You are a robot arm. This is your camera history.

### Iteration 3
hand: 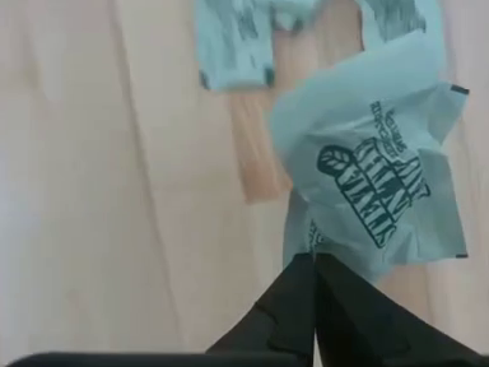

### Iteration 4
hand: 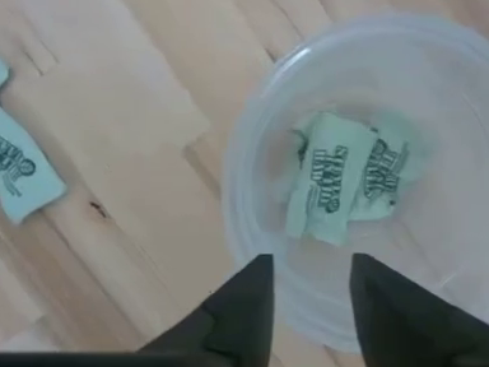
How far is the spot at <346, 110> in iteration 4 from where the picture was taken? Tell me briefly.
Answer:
Somewhere near 0.200 metres.
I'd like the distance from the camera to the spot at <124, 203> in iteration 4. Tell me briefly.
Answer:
Close to 0.219 metres.
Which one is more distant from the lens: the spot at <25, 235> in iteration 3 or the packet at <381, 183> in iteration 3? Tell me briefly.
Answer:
That's the spot at <25, 235> in iteration 3.
